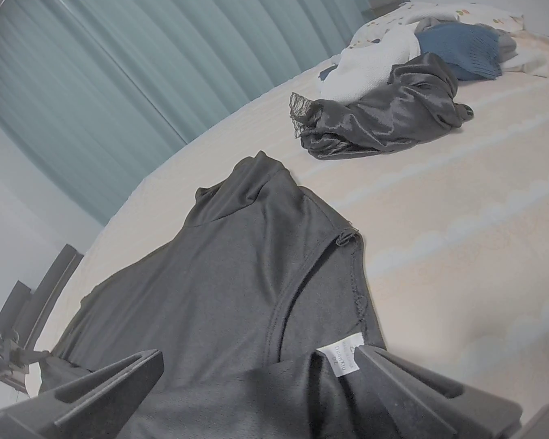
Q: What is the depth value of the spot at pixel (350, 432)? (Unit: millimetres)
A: Looks like 69 millimetres.
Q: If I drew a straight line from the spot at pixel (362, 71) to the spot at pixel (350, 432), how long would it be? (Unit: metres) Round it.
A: Just about 0.34 metres.
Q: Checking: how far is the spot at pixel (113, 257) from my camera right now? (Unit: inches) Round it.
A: It's roughly 19 inches from the lens.
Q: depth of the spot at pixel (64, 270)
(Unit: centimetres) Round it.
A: Maybe 149 centimetres.
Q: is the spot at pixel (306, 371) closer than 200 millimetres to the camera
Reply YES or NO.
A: YES
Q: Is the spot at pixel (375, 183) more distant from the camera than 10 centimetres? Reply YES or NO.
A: YES
